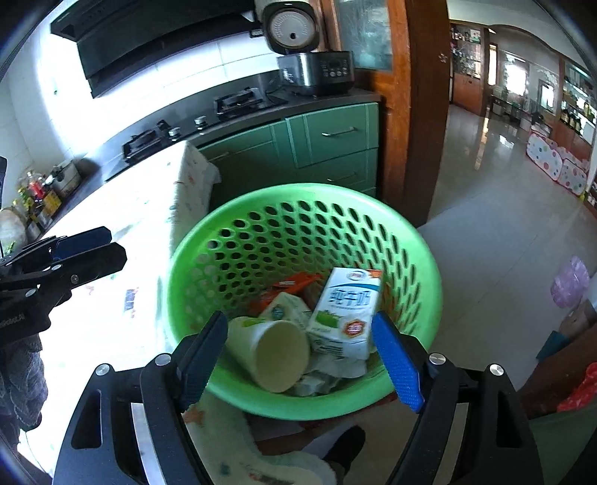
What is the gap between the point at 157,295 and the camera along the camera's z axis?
195 mm

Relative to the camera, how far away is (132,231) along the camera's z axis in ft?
0.93

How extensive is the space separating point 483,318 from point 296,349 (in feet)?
3.55

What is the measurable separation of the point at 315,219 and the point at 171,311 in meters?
0.22

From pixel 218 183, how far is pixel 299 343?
2.266 ft

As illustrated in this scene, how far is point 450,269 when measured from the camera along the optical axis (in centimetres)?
100.4

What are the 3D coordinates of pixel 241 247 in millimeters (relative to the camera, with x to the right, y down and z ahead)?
(-77, -9, 312)

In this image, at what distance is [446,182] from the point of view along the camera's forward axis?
148.1 centimetres

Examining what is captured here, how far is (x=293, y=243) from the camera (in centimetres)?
35.1

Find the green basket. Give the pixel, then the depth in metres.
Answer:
(417, 261), 0.213 metres

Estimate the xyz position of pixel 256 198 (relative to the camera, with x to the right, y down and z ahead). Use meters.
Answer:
(-0.054, -0.073, 0.291)

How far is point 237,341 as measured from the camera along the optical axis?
204 millimetres

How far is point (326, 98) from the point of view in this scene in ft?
2.26

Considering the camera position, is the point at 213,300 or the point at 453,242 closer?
the point at 213,300

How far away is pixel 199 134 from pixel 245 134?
0.16 metres

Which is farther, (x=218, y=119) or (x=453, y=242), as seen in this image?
(x=453, y=242)

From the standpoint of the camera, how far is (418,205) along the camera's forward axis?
107.5 cm

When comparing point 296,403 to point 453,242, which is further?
point 453,242
